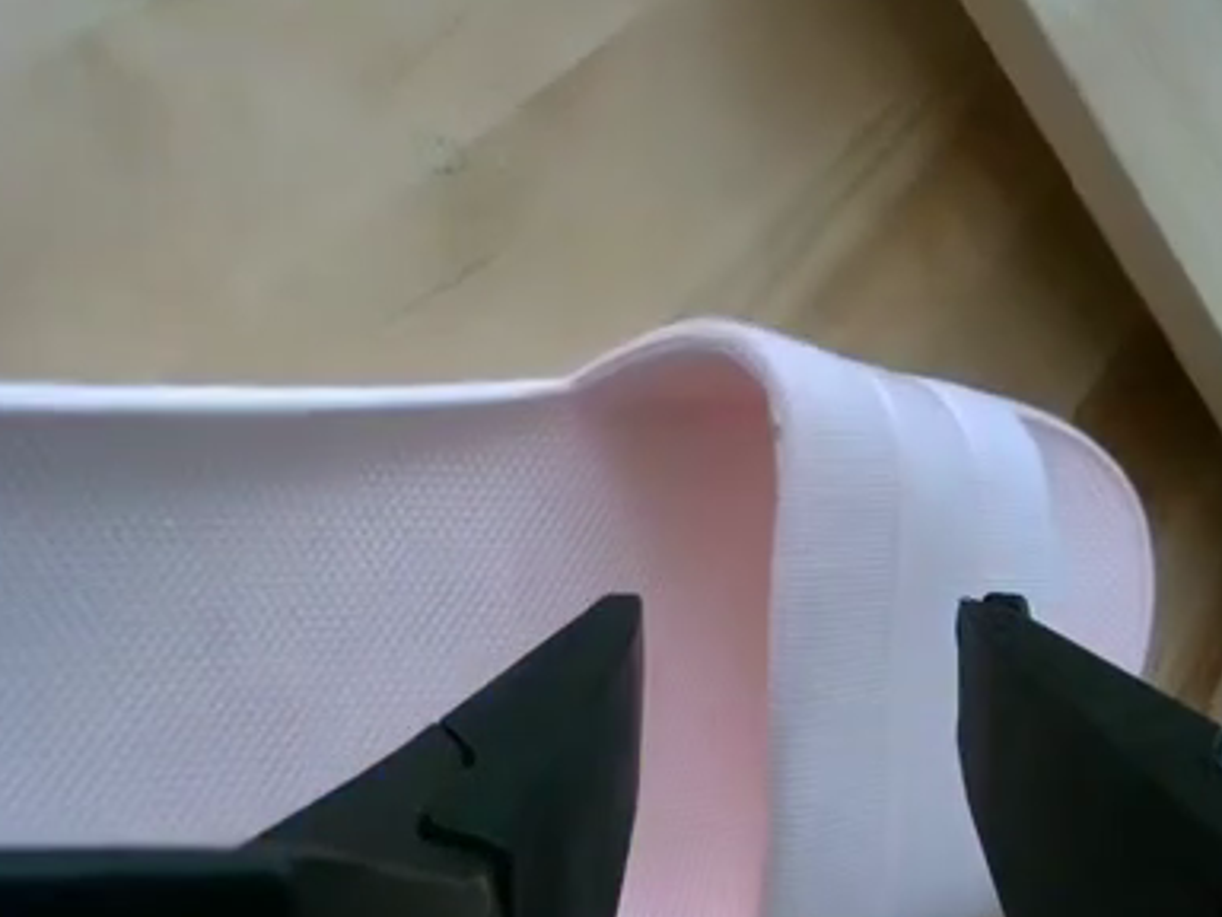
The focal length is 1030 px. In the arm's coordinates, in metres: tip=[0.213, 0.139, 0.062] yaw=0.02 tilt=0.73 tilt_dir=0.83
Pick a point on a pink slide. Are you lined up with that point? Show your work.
Pink slide: pixel (90, 606)
Where the gripper would land if lowered vertically: (537, 645)
Error right in the picture ≈ -0.067 m
Error up in the picture ≈ 0.005 m
Picture right, in the arm's axes = (cos(yaw), sin(yaw)) = (cos(0.02), sin(0.02)) = (1.000, 0.020)
Picture up, in the arm's axes = (-sin(yaw), cos(yaw)) = (-0.020, 1.000)
Move = error right · picture right + error up · picture up = -0.067 · (1.000, 0.020) + 0.005 · (-0.020, 1.000) = (-0.067, 0.004) m
New position = tip + move = (0.213, 0.139) + (-0.067, 0.004) = (0.146, 0.143) m
Distance to move = √((-0.067)² + 0.004²) = 0.067 m
Lined up (within 0.02 m)? 0.067 ≥ 0.02, so no
